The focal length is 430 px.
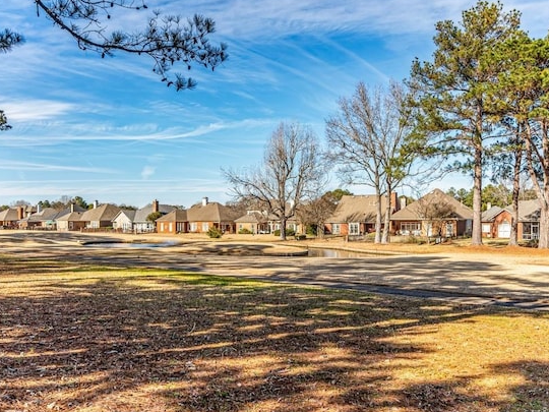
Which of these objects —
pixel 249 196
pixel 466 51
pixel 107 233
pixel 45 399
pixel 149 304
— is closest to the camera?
pixel 45 399

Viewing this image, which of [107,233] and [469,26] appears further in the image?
[107,233]

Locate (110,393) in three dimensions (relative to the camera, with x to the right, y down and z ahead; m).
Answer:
(-1.61, 1.84, 4.20)

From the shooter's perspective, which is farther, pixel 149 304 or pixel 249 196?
pixel 249 196

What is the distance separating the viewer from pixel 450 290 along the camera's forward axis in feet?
41.9

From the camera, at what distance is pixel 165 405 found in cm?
399

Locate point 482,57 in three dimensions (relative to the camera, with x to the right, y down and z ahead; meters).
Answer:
(13.00, -9.27, 27.11)

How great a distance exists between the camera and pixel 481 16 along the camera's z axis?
29541 millimetres

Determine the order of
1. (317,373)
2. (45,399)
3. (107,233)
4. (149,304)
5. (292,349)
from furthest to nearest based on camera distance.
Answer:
(107,233) → (149,304) → (292,349) → (317,373) → (45,399)

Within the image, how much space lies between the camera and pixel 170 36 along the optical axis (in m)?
7.20

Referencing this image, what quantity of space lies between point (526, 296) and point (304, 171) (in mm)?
40925

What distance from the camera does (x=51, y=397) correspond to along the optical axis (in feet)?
13.4

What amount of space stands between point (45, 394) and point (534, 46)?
29.3 m

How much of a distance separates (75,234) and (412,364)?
62375mm

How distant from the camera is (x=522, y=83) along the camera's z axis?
78.6 ft

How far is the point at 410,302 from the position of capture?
33.5 feet

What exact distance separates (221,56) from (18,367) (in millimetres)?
5590

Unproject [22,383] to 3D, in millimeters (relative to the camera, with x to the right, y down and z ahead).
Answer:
(-2591, 1823, 4398)

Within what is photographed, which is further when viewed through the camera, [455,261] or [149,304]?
[455,261]

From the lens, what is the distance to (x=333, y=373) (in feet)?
16.2

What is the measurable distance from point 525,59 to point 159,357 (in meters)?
27.7

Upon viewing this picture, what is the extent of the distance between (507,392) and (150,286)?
9.25m

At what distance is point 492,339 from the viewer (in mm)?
6645
